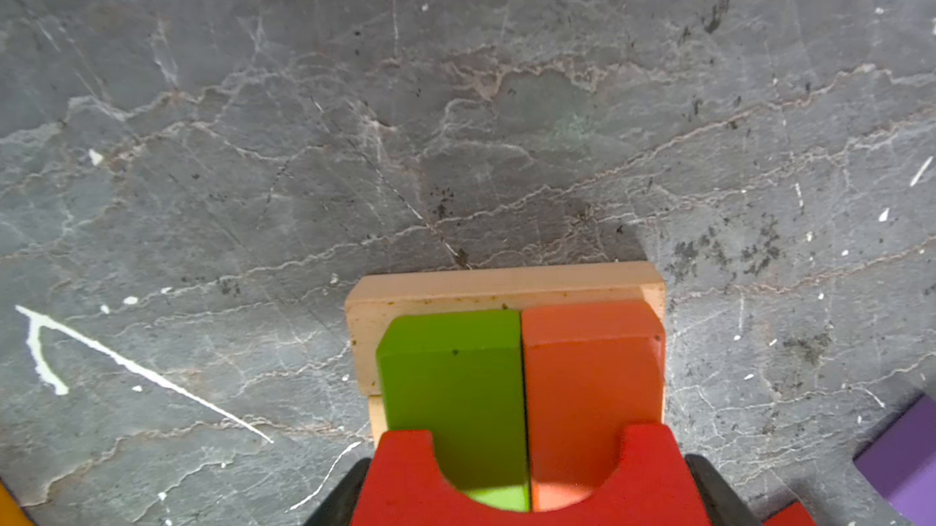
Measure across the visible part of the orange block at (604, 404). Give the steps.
Real size ~ 2.9 cm
Edge pixels: (526, 409), (663, 401)
Size in pixels = sqrt((663 - 526)**2 + (409 - 401)**2) = 137 px
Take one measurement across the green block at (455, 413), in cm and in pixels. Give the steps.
Real size ~ 2.9 cm
Edge pixels: (386, 418), (524, 409)
Size in pixels = sqrt((524 - 386)**2 + (418 - 409)**2) = 138 px
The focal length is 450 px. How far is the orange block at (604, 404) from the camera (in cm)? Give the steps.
Depth = focal length * real size / size in pixels = 450 * 2.9 / 137 = 9.5 cm
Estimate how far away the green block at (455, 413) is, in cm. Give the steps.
Depth = focal length * real size / size in pixels = 450 * 2.9 / 138 = 9.5 cm
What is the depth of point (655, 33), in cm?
10.2
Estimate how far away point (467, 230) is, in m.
0.11
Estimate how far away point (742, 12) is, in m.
0.10
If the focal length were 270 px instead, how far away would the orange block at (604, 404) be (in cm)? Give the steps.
Depth = focal length * real size / size in pixels = 270 * 2.9 / 137 = 5.7 cm
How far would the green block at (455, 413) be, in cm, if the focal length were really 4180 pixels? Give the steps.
Depth = focal length * real size / size in pixels = 4180 * 2.9 / 138 = 87.8 cm
